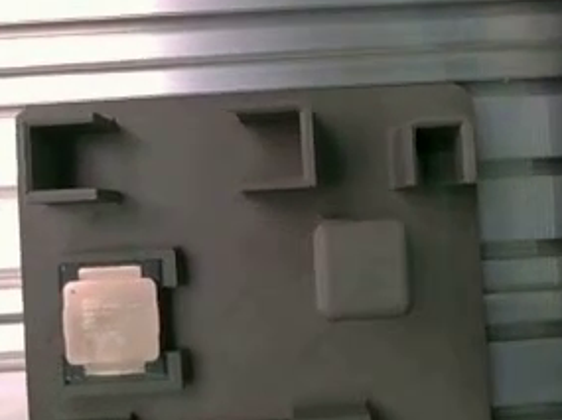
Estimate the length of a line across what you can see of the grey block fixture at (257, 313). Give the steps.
Physical size ≈ 21.6 cm
Edge pixels: (26, 326), (481, 302)
Size in pixels = sqrt((481 - 26)^2 + (326 - 302)^2) = 456 px
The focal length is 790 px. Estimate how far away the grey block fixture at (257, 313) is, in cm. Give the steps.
Depth = focal length * physical size / size in pixels = 790 * 21.6 / 456 = 37.4 cm
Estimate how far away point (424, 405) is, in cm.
37.2
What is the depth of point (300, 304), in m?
0.372
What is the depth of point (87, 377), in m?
0.357
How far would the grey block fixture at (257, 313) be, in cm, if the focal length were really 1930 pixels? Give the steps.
Depth = focal length * physical size / size in pixels = 1930 * 21.6 / 456 = 91.4 cm
